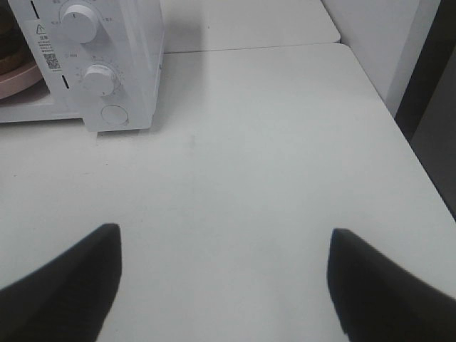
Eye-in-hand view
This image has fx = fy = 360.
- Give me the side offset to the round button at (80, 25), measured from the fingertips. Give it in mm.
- 152 mm left
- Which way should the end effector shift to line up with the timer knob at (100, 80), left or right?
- left
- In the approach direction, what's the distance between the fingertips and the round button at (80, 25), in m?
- 0.314 m
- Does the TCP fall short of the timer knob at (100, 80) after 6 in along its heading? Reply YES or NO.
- YES
